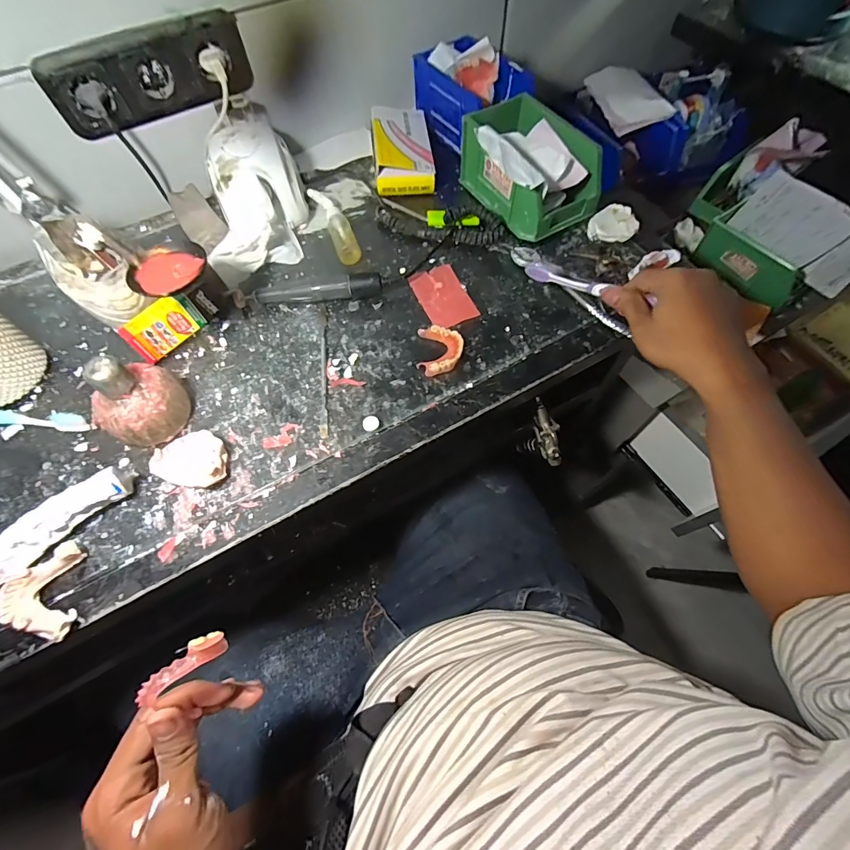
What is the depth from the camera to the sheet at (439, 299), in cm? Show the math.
Edges: (422, 271), (456, 326)
True size parallel to the image plane: about 7.7 cm
Size in the image = sqrt((456 - 422)^2 + (326 - 271)^2) = 65 px
Focal length: about 410 px
Depth = focal length * true size / size in the image = 410 * 7.7 / 65 = 48.6 cm
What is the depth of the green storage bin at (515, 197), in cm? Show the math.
Edges: (528, 94), (528, 243)
True size parallel to the image plane: about 18.9 cm
Size in the image = 243 - 94 = 149 px
Depth = focal length * true size / size in the image = 410 * 18.9 / 149 = 52.0 cm
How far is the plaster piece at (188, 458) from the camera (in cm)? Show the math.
Edges: (149, 459), (228, 459)
True size parallel to the image plane: about 7.6 cm
Size in the image = 228 - 149 = 79 px
Depth = focal length * true size / size in the image = 410 * 7.6 / 79 = 39.4 cm
